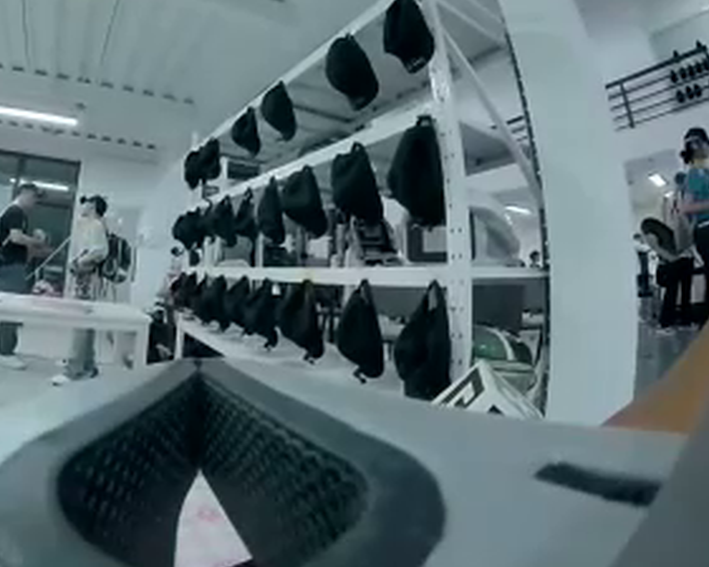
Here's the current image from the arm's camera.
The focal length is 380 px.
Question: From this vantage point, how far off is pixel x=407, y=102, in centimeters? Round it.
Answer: 196 centimeters.

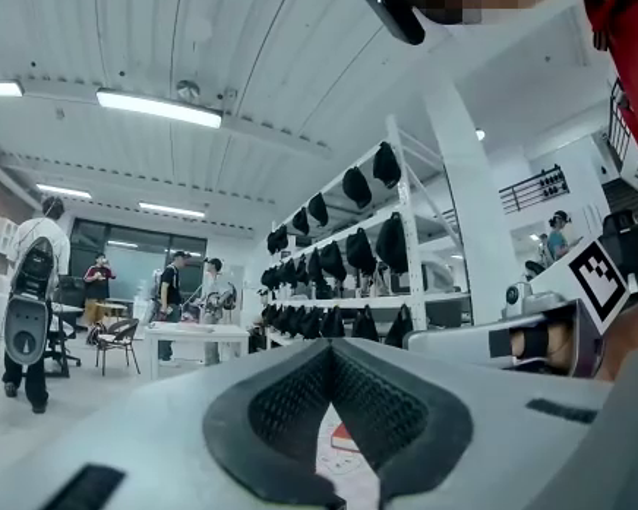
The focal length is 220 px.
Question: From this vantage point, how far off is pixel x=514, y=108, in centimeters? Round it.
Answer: 177 centimeters.

